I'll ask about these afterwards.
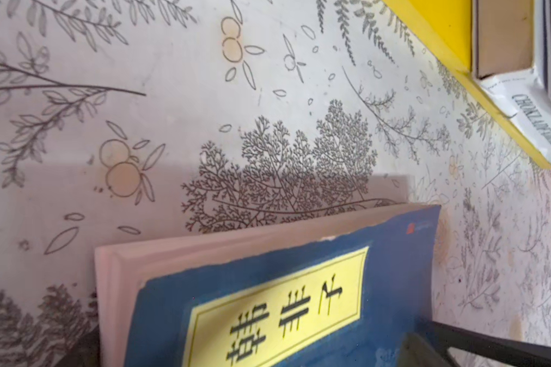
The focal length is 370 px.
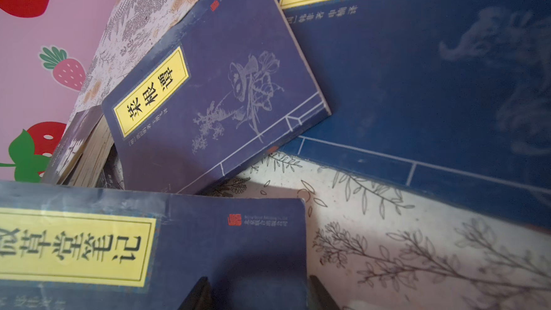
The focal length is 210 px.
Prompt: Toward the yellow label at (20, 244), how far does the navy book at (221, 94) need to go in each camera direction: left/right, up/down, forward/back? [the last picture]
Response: 8.6 centimeters left, 8.0 centimeters down, 4.3 centimeters back

